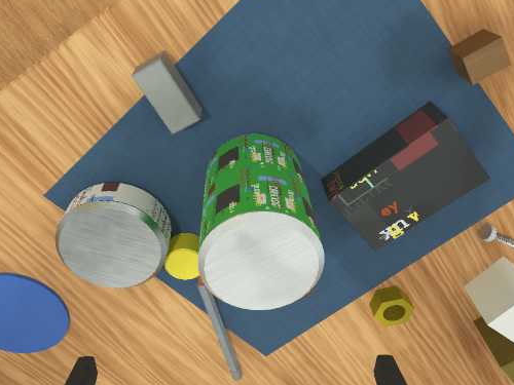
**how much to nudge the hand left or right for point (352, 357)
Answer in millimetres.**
116 millimetres to the right

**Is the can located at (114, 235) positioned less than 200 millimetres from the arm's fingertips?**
no

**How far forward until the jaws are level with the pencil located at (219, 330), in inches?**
8.6 inches

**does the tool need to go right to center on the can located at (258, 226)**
yes

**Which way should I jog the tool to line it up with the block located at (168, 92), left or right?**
left

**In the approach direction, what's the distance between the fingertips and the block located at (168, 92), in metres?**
0.204 metres

